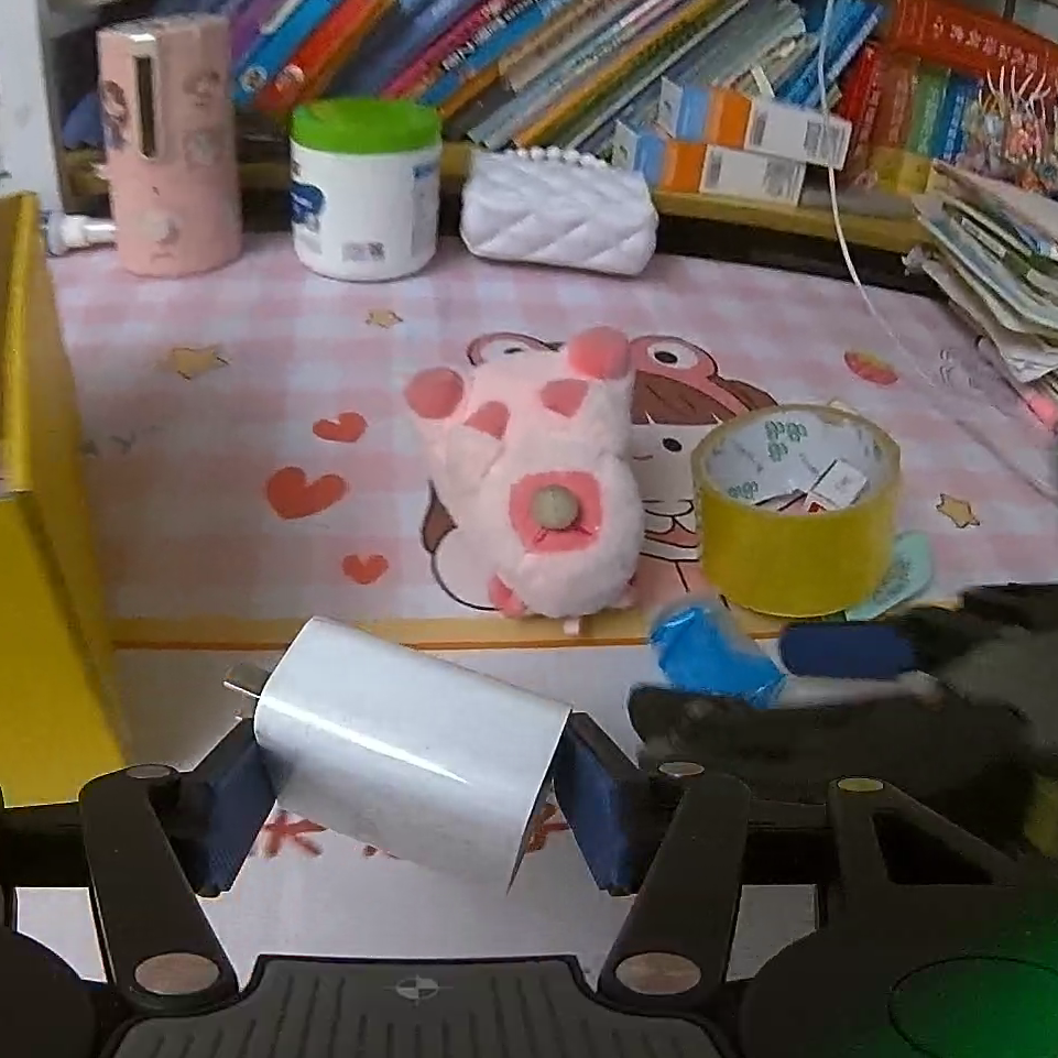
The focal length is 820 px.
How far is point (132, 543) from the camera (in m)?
0.319
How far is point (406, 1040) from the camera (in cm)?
5.3
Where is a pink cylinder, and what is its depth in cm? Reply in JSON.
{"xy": [172, 145], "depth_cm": 44.2}
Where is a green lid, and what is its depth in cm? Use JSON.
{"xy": [366, 128], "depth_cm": 44.4}
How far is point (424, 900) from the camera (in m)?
0.218
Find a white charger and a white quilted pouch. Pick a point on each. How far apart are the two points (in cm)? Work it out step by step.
White charger: pixel (408, 767), depth ≈ 12.6 cm
White quilted pouch: pixel (557, 217), depth ≈ 49.1 cm
Gap in the image plane ≈ 25.4 cm
Depth gap = 49.1 − 12.6 = 36.5 cm
Distance = √(gap in the image plane² + depth gap²) = √(25.4² + 36.5²) = 44.5 cm
